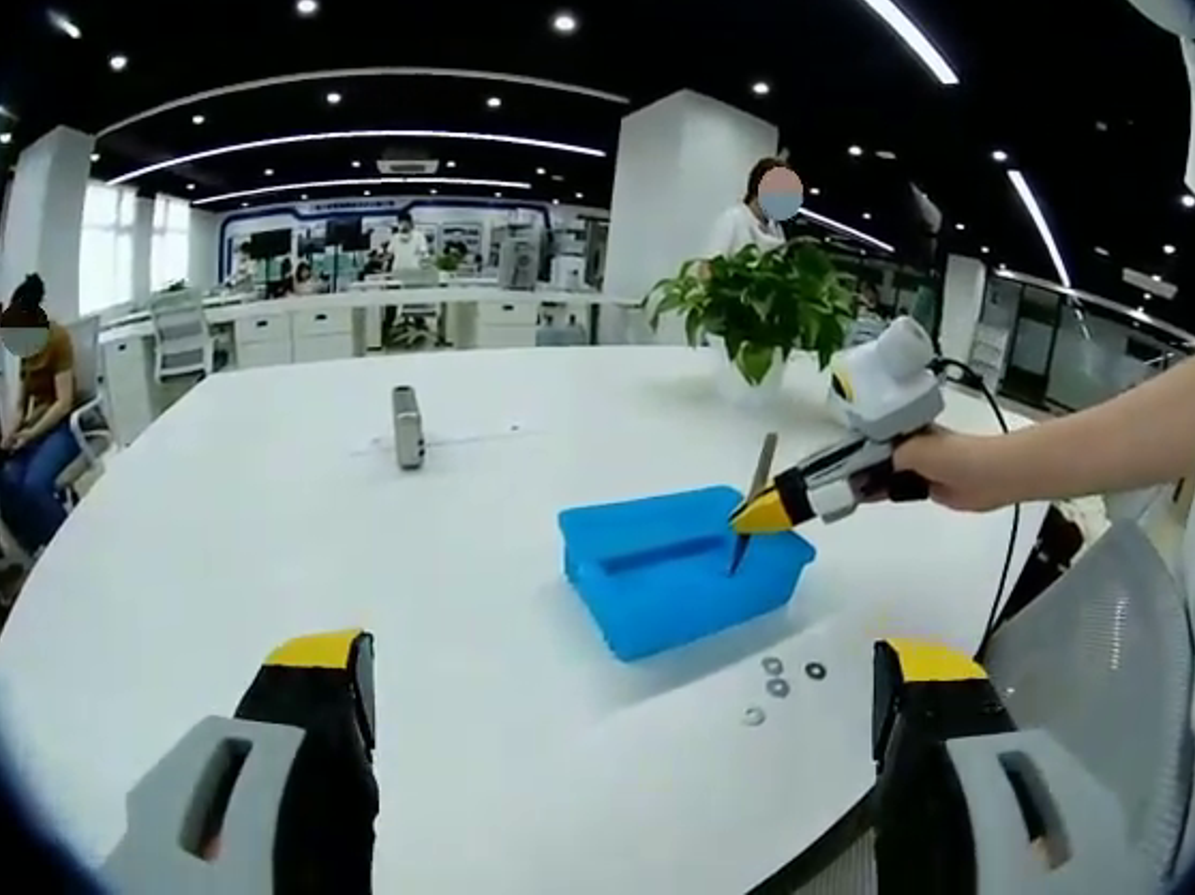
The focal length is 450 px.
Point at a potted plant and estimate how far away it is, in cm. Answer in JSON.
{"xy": [754, 305], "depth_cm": 68.1}
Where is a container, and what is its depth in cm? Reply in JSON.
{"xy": [649, 562], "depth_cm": 36.4}
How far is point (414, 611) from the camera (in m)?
0.276
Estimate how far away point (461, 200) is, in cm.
477.1
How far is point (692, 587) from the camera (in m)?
0.337
